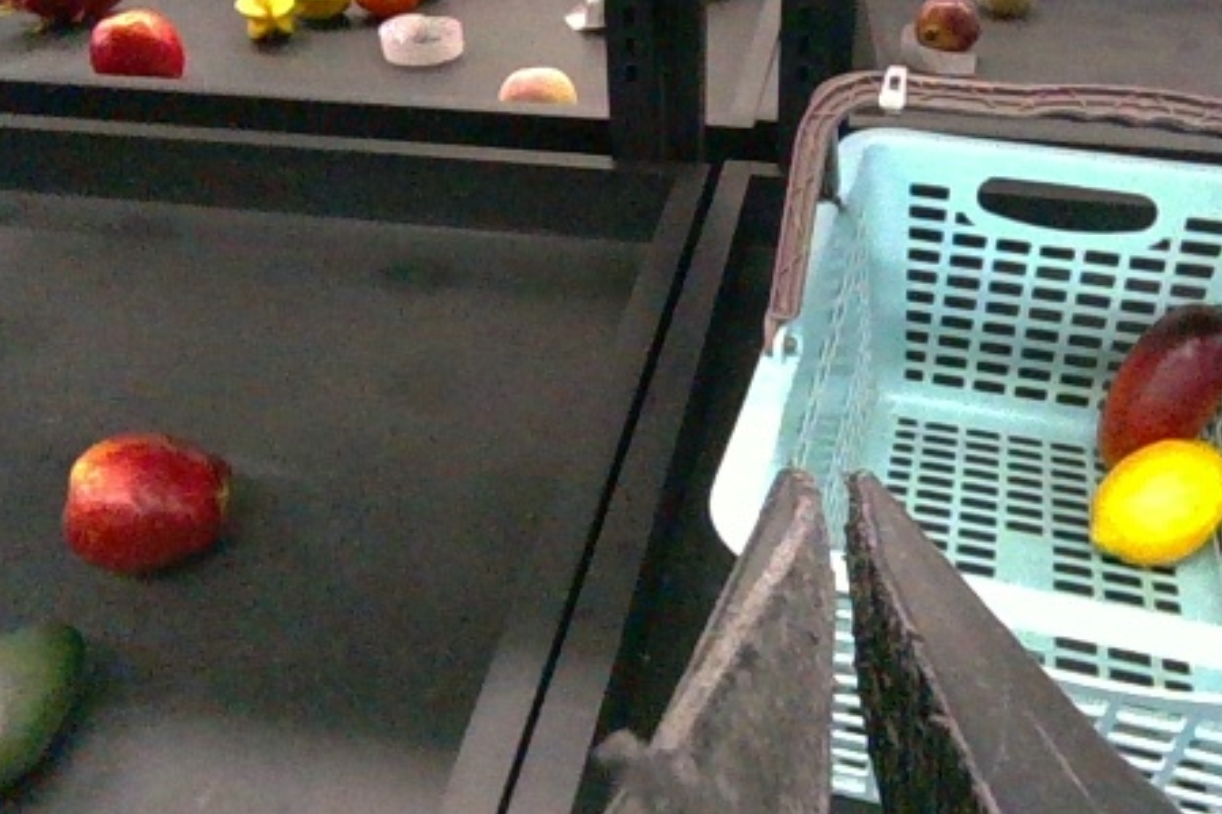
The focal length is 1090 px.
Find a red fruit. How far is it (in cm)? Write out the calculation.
Location: (145, 502)
Edges: (139, 576), (151, 435)
Size in pixels = sqrt((151 - 139)^2 + (576 - 435)^2) = 142 px
Actual size: about 7.9 cm
Depth = focal length * actual size / size in pixels = 1090 * 7.9 / 142 = 60.6 cm
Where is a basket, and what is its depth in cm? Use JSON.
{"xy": [934, 230], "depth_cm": 69.4}
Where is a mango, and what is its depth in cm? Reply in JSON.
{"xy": [1171, 379], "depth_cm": 64.0}
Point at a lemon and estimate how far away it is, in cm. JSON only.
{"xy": [1166, 502], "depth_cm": 59.5}
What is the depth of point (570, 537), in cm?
57.1
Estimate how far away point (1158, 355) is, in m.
0.650
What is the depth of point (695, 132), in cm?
94.2
